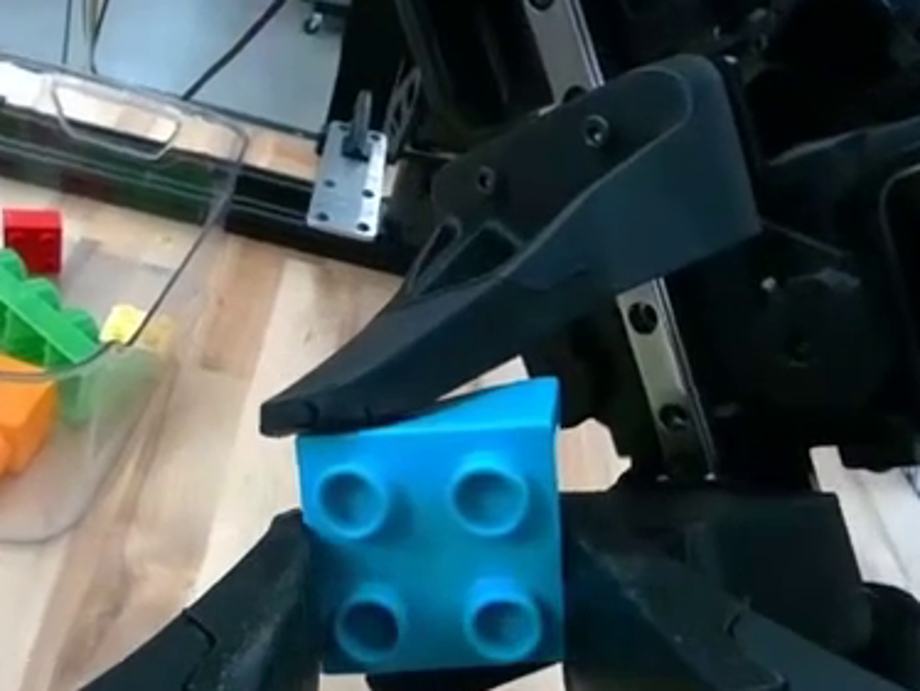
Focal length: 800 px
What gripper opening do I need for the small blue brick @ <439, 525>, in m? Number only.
0.029
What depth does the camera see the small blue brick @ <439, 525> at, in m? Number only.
0.094
